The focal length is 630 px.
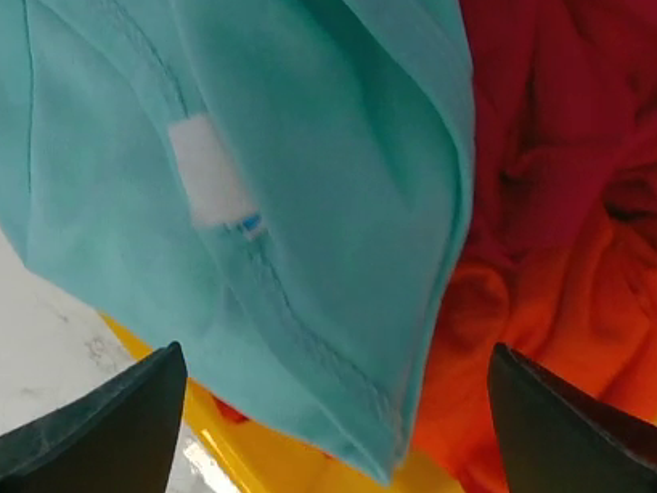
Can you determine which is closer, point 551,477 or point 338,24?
point 551,477

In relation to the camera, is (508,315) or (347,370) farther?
(508,315)

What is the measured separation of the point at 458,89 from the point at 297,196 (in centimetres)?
4.0

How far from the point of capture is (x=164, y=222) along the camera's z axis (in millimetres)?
168

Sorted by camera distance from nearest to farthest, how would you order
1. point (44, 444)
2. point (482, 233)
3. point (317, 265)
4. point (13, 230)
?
point (44, 444) < point (317, 265) < point (482, 233) < point (13, 230)

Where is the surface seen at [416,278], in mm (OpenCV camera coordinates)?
(20, 7, 143)

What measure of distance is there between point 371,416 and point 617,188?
0.096 m

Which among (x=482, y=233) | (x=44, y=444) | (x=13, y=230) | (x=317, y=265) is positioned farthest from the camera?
(x=13, y=230)

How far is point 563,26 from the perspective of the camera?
145 millimetres

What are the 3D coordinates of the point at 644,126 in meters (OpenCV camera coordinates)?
(0.075, -0.028, 0.147)

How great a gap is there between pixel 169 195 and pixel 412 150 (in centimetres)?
6.6

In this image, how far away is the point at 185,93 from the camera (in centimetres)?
15.4

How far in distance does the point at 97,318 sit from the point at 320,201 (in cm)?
19.1

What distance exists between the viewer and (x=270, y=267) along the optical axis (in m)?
0.139

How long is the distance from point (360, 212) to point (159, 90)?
62 mm

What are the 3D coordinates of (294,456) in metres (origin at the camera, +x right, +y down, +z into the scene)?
(-0.012, 0.076, 0.223)

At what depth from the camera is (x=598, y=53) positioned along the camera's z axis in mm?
146

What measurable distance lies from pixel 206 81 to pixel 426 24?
0.046m

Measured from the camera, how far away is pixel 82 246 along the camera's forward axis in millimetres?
188

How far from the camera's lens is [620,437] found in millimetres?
88

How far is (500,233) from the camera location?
159 mm

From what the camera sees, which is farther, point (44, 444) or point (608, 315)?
point (608, 315)

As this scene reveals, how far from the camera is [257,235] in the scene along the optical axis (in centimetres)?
14.0
